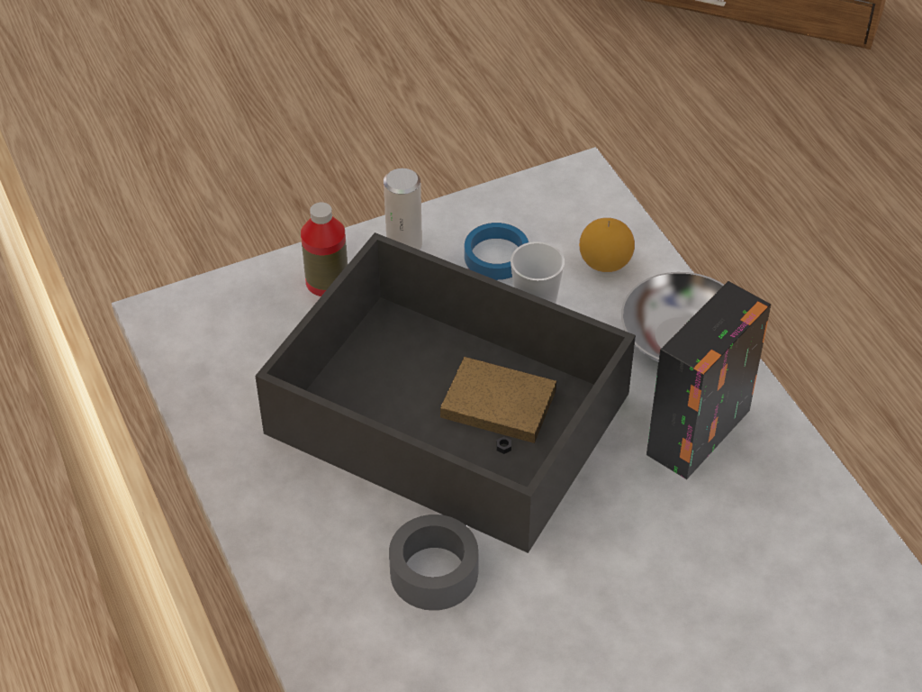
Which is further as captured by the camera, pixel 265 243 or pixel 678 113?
pixel 678 113

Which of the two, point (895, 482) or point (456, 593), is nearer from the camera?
point (456, 593)

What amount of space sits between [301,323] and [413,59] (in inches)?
73.08

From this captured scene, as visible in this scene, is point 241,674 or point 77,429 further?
point 241,674

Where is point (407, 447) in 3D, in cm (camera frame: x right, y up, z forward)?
(-6.7, -12.6, 206.0)

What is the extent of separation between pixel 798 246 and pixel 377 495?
1.64m

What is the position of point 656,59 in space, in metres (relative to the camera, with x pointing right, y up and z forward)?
(0.465, 0.681, 3.921)

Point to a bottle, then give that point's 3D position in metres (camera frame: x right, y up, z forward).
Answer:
(322,249), at (-0.193, 0.135, 2.309)

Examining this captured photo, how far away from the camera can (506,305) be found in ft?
7.37

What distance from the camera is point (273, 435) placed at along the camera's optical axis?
7.237 feet

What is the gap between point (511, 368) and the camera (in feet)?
7.50

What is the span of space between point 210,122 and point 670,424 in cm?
196.2

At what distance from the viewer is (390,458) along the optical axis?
2097mm

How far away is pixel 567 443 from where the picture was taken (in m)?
2.06

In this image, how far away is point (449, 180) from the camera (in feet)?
11.95

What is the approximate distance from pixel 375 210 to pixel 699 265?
27.84 inches

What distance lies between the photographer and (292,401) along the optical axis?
212.3 cm

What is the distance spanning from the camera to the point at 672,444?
84.07 inches
